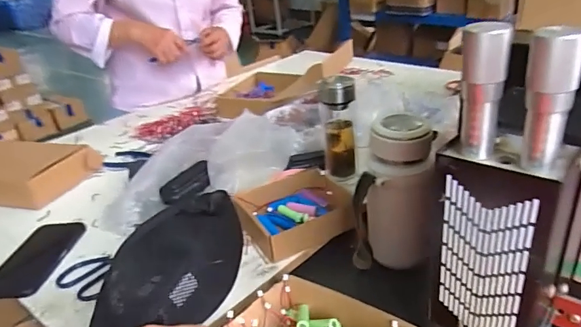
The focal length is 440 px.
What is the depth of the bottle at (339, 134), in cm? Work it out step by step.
Opposite edges: (336, 75), (338, 180)
Real span: about 18.6 cm
Span in pixels = sqrt((338 - 336)^2 + (180 - 75)^2) = 105 px
Depth = focal length * real span / span in pixels = 440 * 18.6 / 105 = 77.9 cm
